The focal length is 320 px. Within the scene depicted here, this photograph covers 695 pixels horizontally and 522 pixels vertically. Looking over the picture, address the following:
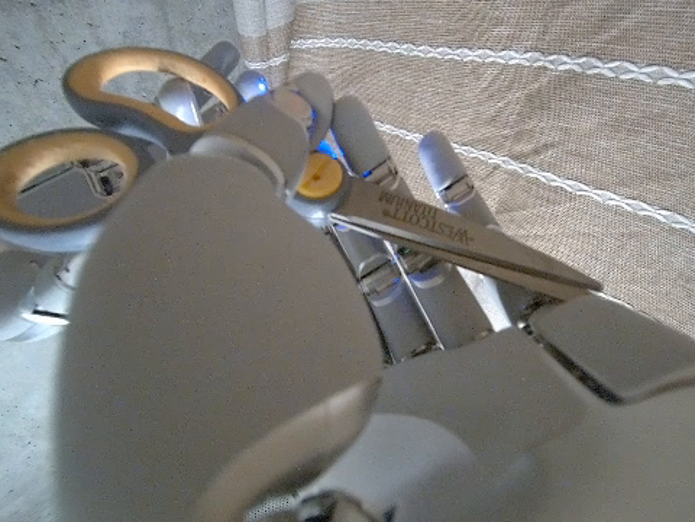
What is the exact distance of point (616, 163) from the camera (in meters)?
0.31

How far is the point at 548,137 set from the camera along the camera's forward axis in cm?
35.4

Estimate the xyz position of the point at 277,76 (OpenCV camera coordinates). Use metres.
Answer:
(-0.152, -0.378, 0.749)

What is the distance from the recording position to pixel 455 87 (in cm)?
42.7

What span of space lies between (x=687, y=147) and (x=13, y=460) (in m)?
1.43

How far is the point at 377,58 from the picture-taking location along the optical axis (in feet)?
1.68

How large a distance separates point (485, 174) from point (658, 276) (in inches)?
8.78

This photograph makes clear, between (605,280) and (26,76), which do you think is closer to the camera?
(605,280)

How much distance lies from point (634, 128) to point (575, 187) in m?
0.07

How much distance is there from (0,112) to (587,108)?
898mm

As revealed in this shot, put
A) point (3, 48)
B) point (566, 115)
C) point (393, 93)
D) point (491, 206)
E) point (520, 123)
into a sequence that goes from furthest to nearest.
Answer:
point (3, 48) > point (393, 93) > point (491, 206) > point (520, 123) > point (566, 115)

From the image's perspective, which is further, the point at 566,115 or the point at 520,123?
the point at 520,123

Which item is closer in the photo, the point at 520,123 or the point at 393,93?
the point at 520,123

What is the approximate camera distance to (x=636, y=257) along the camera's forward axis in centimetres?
32.3

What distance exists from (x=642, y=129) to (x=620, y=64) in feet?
0.20

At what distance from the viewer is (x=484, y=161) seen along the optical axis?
1.411 ft

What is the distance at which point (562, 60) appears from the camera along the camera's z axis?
1.052 feet

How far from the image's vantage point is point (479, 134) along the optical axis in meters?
0.42

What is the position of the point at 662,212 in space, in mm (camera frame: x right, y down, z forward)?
(317, -45, 294)

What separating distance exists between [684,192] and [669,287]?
9.4 centimetres

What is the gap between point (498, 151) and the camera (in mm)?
409

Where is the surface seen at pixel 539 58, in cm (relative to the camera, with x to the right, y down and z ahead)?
(21.1, -20.3, 33.8)

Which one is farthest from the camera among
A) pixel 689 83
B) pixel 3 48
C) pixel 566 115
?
pixel 3 48
